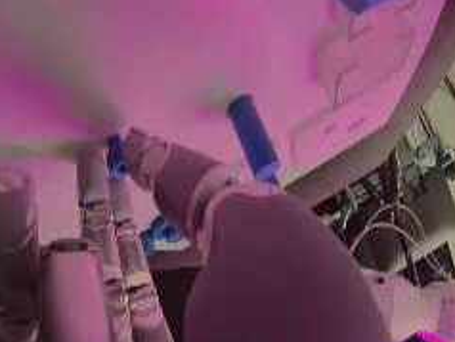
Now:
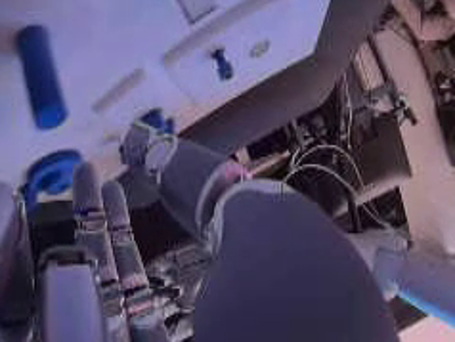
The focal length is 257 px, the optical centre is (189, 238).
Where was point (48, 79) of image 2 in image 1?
[268, 142]
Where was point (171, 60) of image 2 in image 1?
[299, 133]
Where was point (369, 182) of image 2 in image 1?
[425, 236]
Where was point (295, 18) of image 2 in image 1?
[384, 98]
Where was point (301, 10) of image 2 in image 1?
[389, 91]
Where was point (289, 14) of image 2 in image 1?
[381, 95]
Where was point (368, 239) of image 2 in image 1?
[430, 291]
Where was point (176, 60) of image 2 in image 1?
[303, 133]
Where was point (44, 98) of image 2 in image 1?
[268, 157]
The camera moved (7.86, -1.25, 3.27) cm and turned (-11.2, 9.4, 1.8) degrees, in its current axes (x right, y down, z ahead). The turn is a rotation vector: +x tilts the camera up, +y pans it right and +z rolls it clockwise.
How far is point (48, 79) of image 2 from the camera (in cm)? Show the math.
Same point in image 1: (268, 142)
Lens distortion: too large to triangulate
Estimated depth ≈ 9.1 cm
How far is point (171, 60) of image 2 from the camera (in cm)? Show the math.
Same point in image 1: (299, 133)
Lens distortion: too large to triangulate
Estimated depth ≈ 18.4 cm
